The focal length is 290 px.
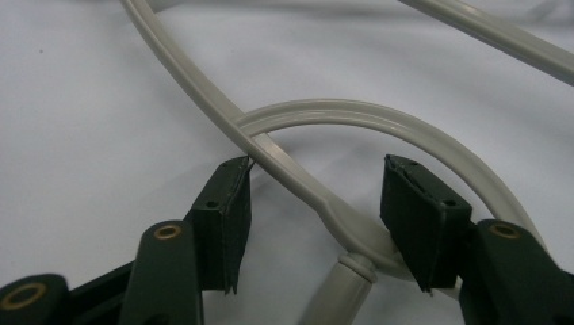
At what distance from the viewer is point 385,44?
0.151 m

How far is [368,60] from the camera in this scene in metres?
0.146

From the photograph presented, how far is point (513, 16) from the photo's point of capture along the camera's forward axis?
0.167 m

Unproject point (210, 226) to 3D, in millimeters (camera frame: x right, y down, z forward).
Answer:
(-17, 15, 66)

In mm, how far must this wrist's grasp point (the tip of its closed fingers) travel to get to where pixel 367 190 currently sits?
22

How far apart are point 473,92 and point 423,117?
0.106 ft

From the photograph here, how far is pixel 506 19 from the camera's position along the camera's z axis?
0.166m

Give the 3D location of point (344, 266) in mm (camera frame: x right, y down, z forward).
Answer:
(16, 29, 82)

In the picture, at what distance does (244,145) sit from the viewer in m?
0.095

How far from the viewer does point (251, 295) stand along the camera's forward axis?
0.097 m

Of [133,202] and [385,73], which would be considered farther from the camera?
[385,73]

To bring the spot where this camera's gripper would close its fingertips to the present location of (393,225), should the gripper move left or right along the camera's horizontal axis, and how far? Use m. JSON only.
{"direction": "right", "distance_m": 0.022}

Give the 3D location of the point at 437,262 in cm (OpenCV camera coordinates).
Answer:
(3.5, 2.3, 6.9)

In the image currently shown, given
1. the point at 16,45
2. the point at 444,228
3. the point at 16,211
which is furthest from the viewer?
the point at 16,45

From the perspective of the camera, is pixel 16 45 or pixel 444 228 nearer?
pixel 444 228

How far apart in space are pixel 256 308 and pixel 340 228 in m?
0.040

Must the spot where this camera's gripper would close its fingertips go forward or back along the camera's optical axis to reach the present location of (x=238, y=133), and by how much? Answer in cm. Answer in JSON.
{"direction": "back", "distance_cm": 1.9}

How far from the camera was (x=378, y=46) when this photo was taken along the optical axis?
0.150 meters

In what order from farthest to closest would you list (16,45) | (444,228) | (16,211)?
(16,45) → (16,211) → (444,228)

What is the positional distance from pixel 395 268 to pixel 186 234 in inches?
2.28

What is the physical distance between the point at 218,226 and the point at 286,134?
63 mm

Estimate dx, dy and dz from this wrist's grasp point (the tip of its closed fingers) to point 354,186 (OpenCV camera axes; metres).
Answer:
(0.017, 0.002, 0.003)

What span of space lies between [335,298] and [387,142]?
0.201ft

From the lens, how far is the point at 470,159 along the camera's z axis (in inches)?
3.95

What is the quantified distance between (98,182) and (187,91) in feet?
0.161

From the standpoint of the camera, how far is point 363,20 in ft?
0.518

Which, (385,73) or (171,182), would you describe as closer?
(171,182)
